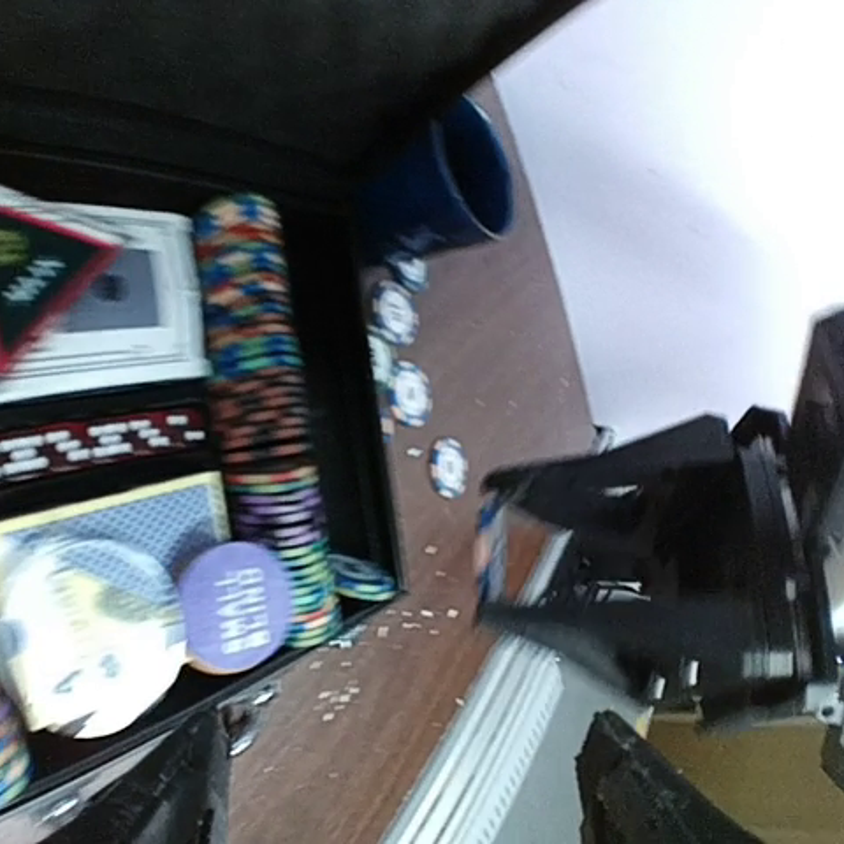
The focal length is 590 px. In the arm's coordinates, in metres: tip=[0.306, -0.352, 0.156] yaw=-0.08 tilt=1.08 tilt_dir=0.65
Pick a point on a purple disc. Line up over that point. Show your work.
Purple disc: pixel (236, 598)
Spot straight below the gripper: (101, 651)
Offset right in the image ~ 0.048 m
Offset up in the image ~ 0.018 m
Image right, in the arm's axes = (cos(yaw), sin(yaw)) = (cos(-0.08), sin(-0.08)) = (0.997, -0.080)
Image up, in the arm's axes = (-sin(yaw), cos(yaw)) = (0.080, 0.997)
Move = offset right * image right + offset up * image up = 0.048 * (0.997, -0.080) + 0.018 * (0.080, 0.997) = (0.049, 0.014) m
New position = tip + move = (0.306, -0.352) + (0.049, 0.014) = (0.355, -0.338) m
Length of the move = sqrt(0.049**2 + 0.014**2) = 0.051 m
Lined up to begin with (within 0.02 m)? 0.051 >= 0.02, so no
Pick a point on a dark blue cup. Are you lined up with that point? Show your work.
Dark blue cup: pixel (443, 194)
Spot straight below the gripper: (101, 651)
Offset right in the image ~ 0.116 m
Offset up in the image ~ 0.199 m
Image right, in the arm's axes = (cos(yaw), sin(yaw)) = (cos(-0.08), sin(-0.08)) = (0.997, -0.080)
Image up, in the arm's axes = (-sin(yaw), cos(yaw)) = (0.080, 0.997)
Move = offset right * image right + offset up * image up = 0.116 * (0.997, -0.080) + 0.199 * (0.080, 0.997) = (0.132, 0.189) m
New position = tip + move = (0.306, -0.352) + (0.132, 0.189) = (0.438, -0.163) m
Length of the move = sqrt(0.132**2 + 0.189**2) = 0.231 m
Lined up (within 0.02 m)? 0.231 >= 0.02, so no
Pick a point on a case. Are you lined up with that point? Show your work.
Case: pixel (150, 104)
Spot straight below the gripper: (101, 651)
Offset right in the image ~ -0.018 m (measured in the arm's xy plane; from this camera angle, the point appears right of the landing spot)
Offset up in the image ~ 0.185 m
Image right, in the arm's axes = (cos(yaw), sin(yaw)) = (cos(-0.08), sin(-0.08)) = (0.997, -0.080)
Image up, in the arm's axes = (-sin(yaw), cos(yaw)) = (0.080, 0.997)
Move = offset right * image right + offset up * image up = -0.018 * (0.997, -0.080) + 0.185 * (0.080, 0.997) = (-0.003, 0.186) m
New position = tip + move = (0.306, -0.352) + (-0.003, 0.186) = (0.303, -0.166) m
Length of the move = sqrt((-0.003)**2 + 0.186**2) = 0.186 m
Lined up (within 0.02 m)? 0.186 >= 0.02, so no
